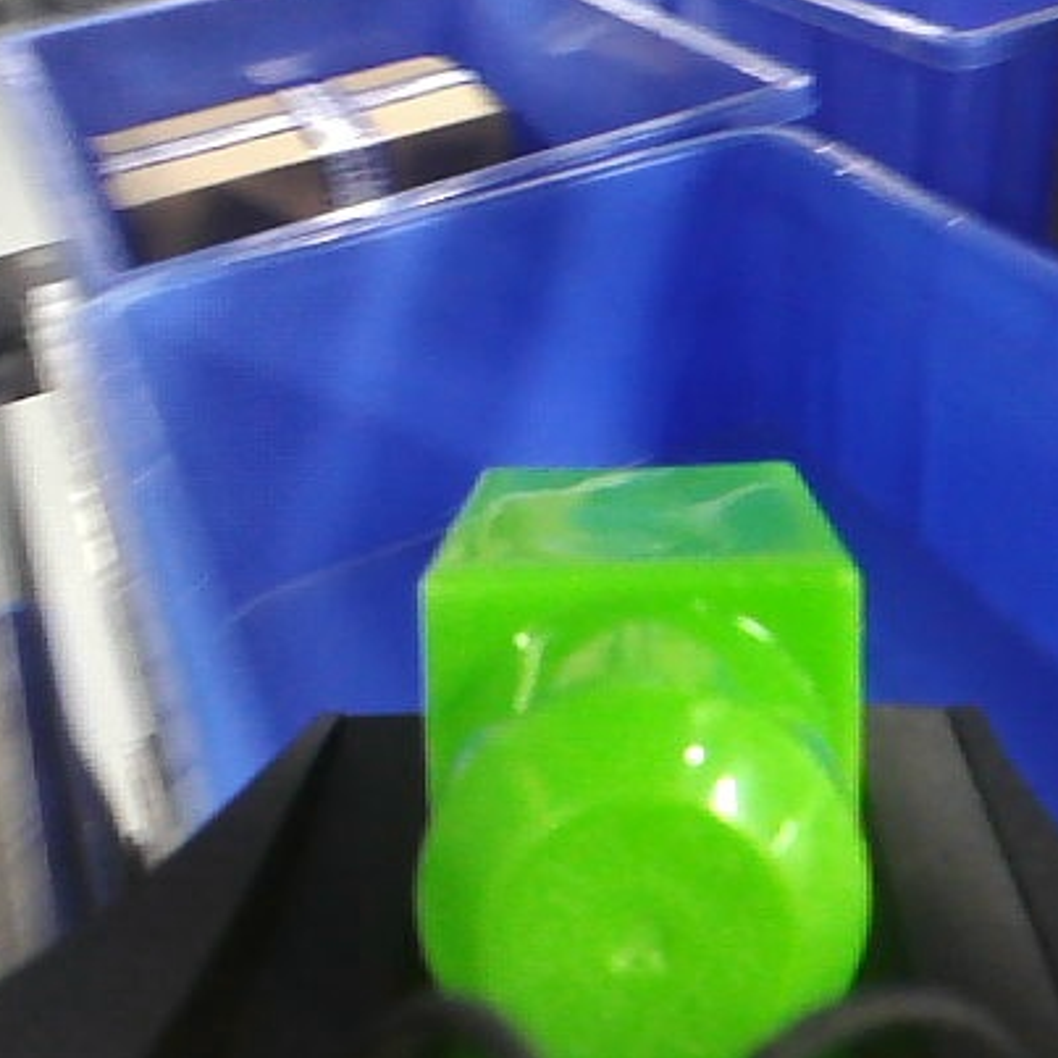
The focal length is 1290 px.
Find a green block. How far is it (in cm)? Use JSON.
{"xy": [644, 867], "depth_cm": 8.0}
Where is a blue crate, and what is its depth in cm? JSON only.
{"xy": [597, 77], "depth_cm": 81.8}
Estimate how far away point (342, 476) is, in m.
0.58
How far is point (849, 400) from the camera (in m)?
0.61
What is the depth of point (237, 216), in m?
0.86
